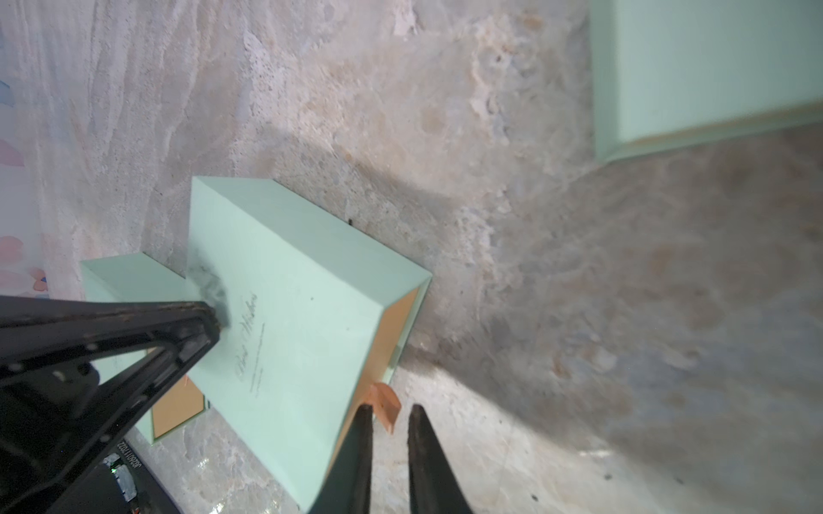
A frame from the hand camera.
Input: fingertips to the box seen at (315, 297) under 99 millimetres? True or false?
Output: True.
